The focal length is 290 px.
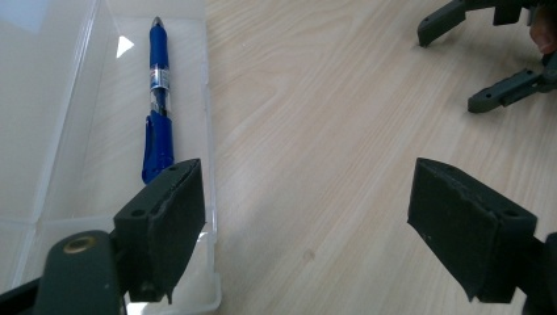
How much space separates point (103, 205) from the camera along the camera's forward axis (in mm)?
143

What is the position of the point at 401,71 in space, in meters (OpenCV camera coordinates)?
(0.102, -0.072, 0.235)

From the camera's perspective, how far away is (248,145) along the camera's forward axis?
175mm

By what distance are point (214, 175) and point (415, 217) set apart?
10.7cm

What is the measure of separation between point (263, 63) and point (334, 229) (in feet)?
0.429

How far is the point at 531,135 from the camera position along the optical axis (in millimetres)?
220

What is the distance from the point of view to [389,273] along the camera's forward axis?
149 millimetres

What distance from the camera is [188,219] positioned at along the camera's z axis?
3.26 inches

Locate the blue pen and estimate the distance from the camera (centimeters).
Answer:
(158, 99), 16.8 centimeters

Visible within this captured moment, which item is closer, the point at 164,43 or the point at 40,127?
the point at 40,127

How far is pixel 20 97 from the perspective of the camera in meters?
0.159

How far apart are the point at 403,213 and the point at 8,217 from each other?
8.07 inches

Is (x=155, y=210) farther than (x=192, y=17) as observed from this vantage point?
No

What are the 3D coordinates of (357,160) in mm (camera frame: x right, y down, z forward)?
(51, 2, 182)

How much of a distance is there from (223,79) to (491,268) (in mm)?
180

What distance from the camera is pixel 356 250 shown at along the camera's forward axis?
0.153 m

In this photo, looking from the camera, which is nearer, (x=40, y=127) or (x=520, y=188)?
(x=40, y=127)

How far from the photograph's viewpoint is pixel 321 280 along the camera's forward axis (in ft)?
0.465
